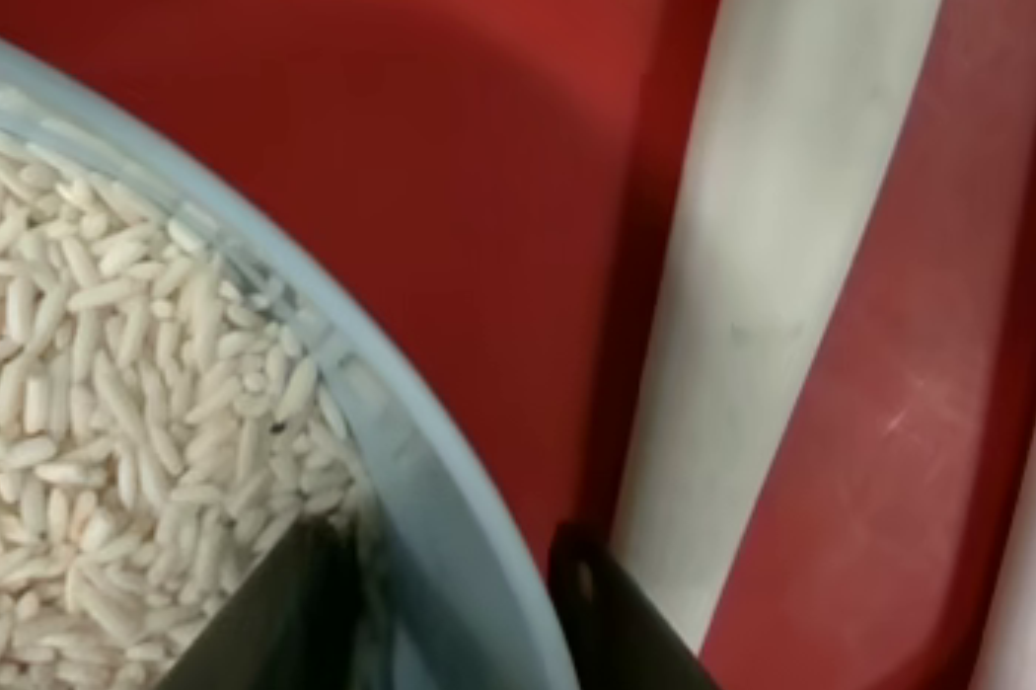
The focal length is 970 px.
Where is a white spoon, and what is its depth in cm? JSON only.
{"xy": [785, 229], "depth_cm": 9.9}
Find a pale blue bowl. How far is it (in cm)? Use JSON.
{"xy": [481, 581], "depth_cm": 7.3}
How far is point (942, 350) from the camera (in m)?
0.11
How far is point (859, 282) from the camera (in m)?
0.11
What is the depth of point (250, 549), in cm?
8.7
